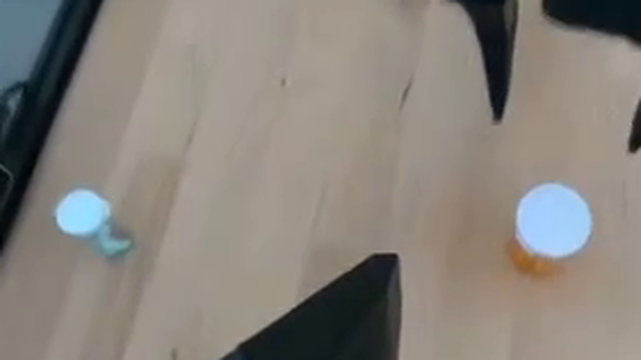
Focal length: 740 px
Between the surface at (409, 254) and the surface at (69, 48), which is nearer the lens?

That would be the surface at (409, 254).

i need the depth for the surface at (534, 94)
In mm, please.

Its depth is about 521 millimeters.

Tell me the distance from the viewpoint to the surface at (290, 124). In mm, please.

Approximately 534 millimeters.

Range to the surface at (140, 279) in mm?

Looks like 506 millimeters.

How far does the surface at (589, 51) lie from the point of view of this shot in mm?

About 530 millimeters.

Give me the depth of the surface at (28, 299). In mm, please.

Estimated at 511 millimeters.

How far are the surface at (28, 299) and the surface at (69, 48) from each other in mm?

That's roughly 180 millimeters.

